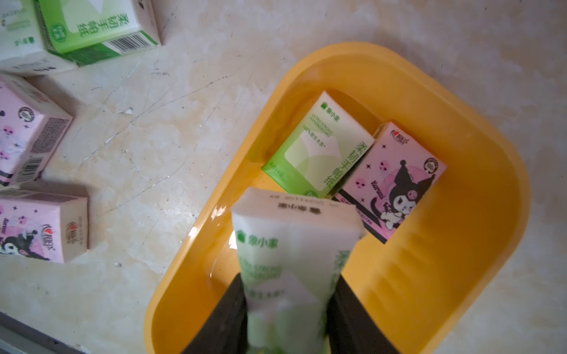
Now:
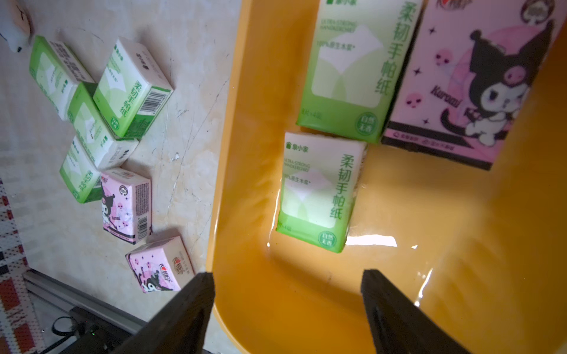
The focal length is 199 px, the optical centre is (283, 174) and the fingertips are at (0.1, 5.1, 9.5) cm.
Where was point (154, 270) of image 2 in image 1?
[30, 229]
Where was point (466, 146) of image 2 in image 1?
[378, 225]
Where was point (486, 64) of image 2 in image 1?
[402, 181]
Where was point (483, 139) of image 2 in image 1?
[387, 224]
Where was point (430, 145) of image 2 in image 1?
[359, 216]
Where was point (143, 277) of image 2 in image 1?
[2, 233]
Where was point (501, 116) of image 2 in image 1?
[400, 214]
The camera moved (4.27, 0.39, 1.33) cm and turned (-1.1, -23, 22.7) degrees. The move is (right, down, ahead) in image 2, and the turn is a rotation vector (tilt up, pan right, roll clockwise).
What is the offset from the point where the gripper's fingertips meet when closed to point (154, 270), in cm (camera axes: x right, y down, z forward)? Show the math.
In image 1: (30, 229)
Lens distortion: small
With the camera's turn undone = (30, 229) rotated by (1.1, 23, -22.7) degrees = (198, 264)
Shift in x = 198 - 154 = 44 px
Pixels from centre = 198 - 283 = -85 px
Depth = (focal length · move right - pixels from centre · move ahead) / shift = (199 · 4.27 - (-85) · 1.33) / 44 = (849.73 - (-113.05)) / 44 = 962.78 / 44 = 21.9 cm
Right of the camera ≈ -14.2 cm
Down from the camera ≈ 9.9 cm
From the fingertips = (right, down, depth) - fingertips = (-14.2, 9.9, 21.9) - (0.1, 5.1, 9.5) = (-14.3, 4.8, 12.4) cm
If I closed now, would that point be between the fingertips? no
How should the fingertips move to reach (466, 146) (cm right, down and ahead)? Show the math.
In image 1: (378, 225)
Lens distortion: small
With the camera's turn undone = (378, 225) rotated by (1.1, 23, -22.7) degrees = (525, 164)
Shift in x = 525 - 466 = 59 px
Pixels from centre = 525 - 283 = 242 px
Depth = (focal length · move right - pixels from centre · move ahead) / shift = (199 · 4.27 - 242 · 1.33) / 59 = (849.73 - 321.86) / 59 = 527.87 / 59 = 8.9 cm
Right of the camera = (x - centre x) · depth / focal length = (466 - 283) · 8.9 / 199 = 8.2 cm
Down from the camera = (y - centre y) · depth / focal length = (146 - 174) · 8.9 / 199 = -1.3 cm
From the fingertips = (right, down, depth) - fingertips = (8.2, -1.3, 8.9) - (0.1, 5.1, 9.5) = (8.1, -6.4, -0.6) cm
If I closed now, would that point be between the fingertips? no
